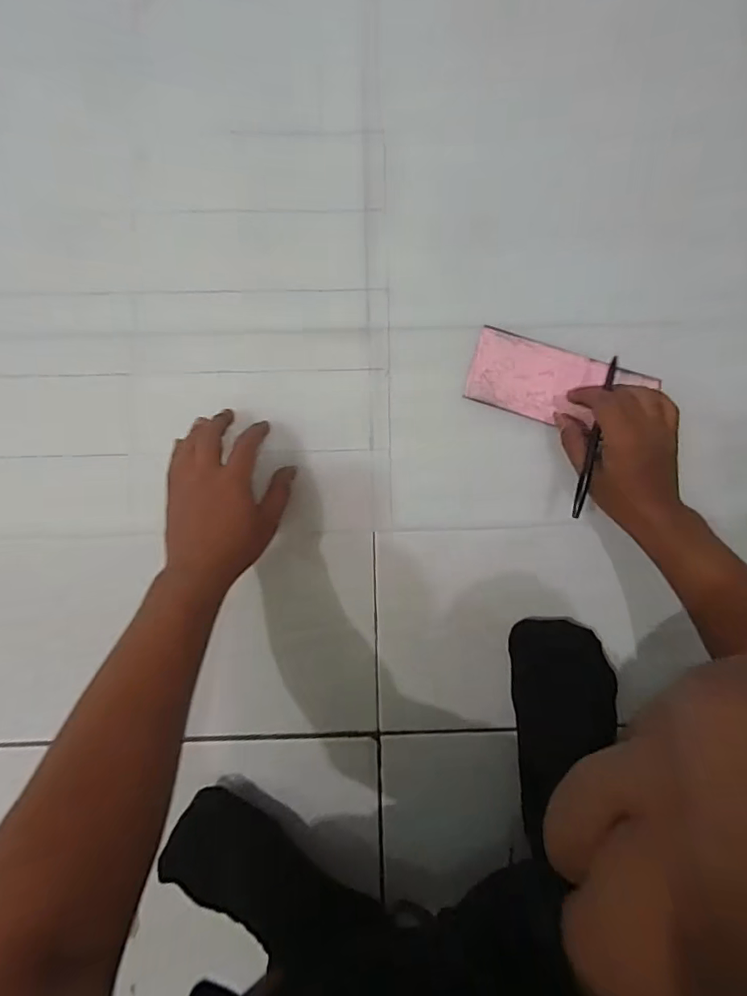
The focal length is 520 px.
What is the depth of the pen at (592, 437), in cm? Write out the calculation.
Edge pixels: (613, 358), (575, 519)
True size across the line of sight ≈ 14.9 cm
Apparent size = √((613 − 575)² + (519 − 358)²) = 165 px
Distance from the camera = focal length × true size ÷ apparent size = 520 × 14.9 ÷ 165 = 47.0 cm
